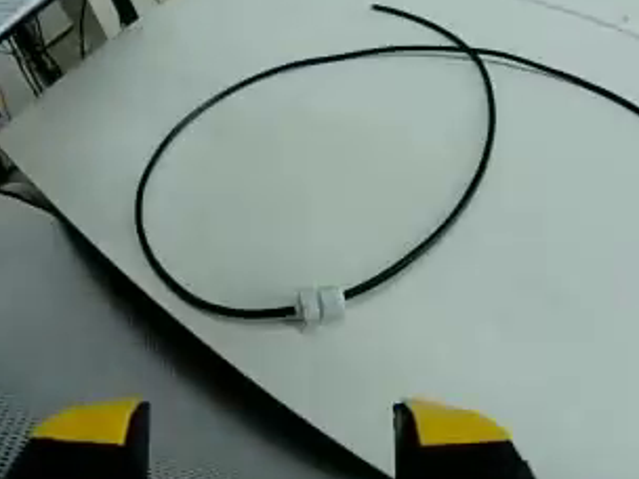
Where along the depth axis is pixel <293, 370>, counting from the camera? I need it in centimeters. 26.7 centimeters or so.
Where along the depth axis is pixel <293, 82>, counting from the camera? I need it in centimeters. 41.5 centimeters or so.
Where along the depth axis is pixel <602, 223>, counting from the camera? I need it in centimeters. 29.1 centimeters or so.
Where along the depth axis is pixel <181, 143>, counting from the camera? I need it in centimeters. 38.9 centimeters or so.
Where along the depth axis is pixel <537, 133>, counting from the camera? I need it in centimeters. 34.5 centimeters or so.
